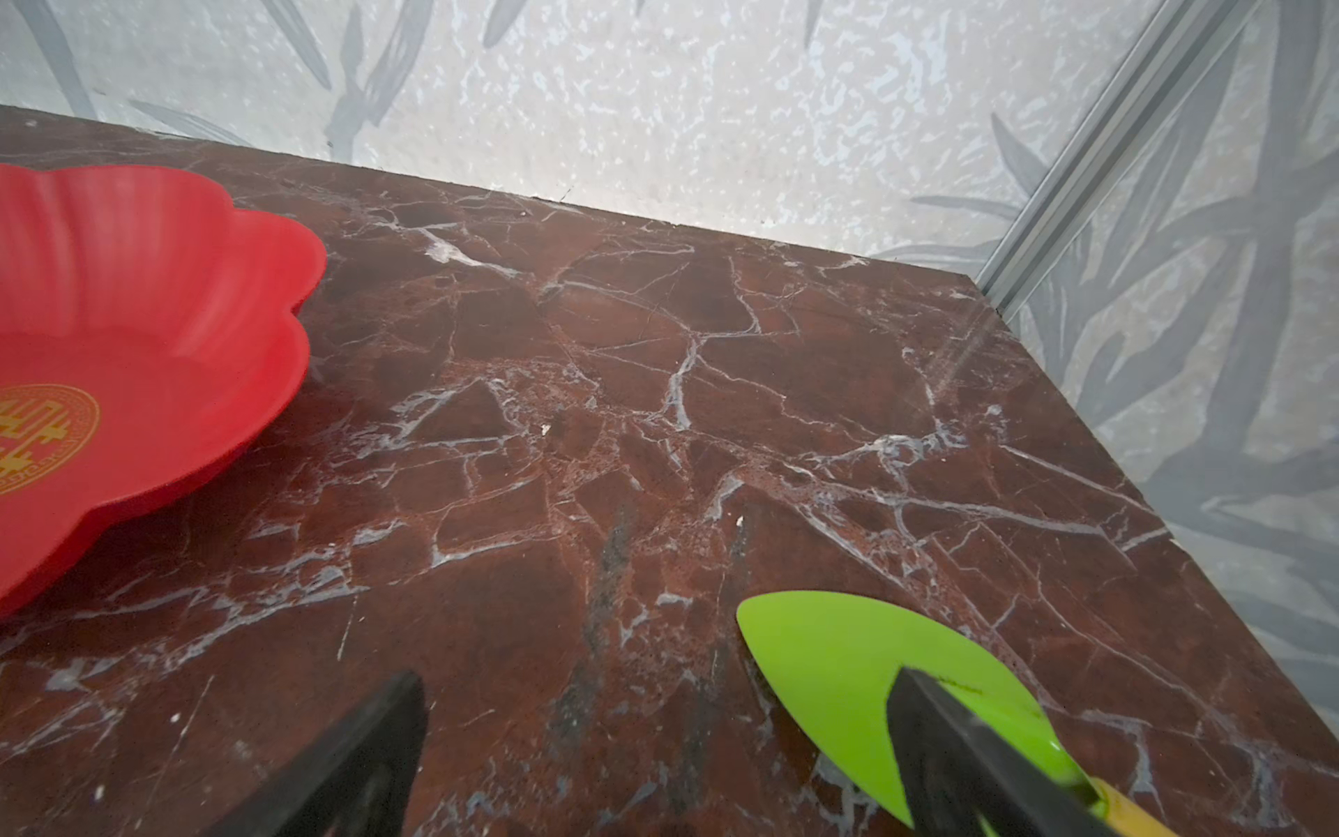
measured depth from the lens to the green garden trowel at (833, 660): 16.9 cm.
